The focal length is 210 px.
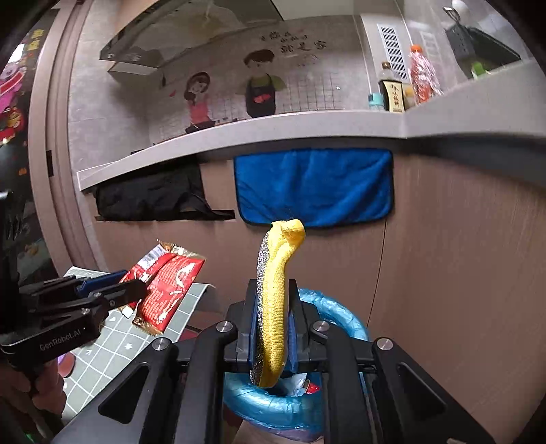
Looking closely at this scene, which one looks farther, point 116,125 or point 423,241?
point 116,125

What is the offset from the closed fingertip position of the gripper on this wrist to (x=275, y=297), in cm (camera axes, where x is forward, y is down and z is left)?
(-4.2, -0.8, -0.1)

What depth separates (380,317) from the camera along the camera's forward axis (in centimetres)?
51.3

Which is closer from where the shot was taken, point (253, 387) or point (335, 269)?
point (253, 387)

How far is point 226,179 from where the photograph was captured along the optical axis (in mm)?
498

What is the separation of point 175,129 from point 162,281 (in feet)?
4.159

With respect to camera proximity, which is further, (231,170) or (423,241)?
(231,170)

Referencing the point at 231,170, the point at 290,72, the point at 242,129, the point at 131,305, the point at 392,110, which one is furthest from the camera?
the point at 290,72

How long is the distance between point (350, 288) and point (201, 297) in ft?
1.200

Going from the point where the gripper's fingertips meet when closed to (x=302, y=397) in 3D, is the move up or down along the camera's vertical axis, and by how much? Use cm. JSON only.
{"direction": "down", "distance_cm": 16.0}

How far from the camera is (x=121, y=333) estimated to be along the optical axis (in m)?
0.280

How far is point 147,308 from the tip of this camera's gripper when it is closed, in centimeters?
11.2

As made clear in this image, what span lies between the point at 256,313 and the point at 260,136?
401mm

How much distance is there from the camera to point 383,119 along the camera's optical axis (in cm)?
32.1

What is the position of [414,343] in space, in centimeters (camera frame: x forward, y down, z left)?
(28.7, 21.1, -26.9)

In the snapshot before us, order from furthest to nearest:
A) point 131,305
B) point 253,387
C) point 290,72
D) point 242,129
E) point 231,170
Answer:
point 290,72
point 231,170
point 242,129
point 253,387
point 131,305

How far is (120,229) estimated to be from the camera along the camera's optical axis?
738 millimetres

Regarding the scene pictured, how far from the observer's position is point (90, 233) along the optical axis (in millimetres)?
832

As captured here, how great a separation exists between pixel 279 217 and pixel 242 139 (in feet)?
0.637

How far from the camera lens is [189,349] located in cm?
7.0

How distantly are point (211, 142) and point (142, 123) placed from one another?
110.9cm

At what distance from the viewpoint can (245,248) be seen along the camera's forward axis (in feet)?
1.825

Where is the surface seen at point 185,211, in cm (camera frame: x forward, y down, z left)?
(58.0, -5.7, 25.5)

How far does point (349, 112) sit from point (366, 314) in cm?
51.3

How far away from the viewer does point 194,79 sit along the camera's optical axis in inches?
37.17

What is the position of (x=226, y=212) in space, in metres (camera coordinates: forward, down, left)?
(0.537, -0.050, 0.119)

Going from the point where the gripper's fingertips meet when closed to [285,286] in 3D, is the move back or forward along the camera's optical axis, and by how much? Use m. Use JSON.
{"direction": "back", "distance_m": 0.038}
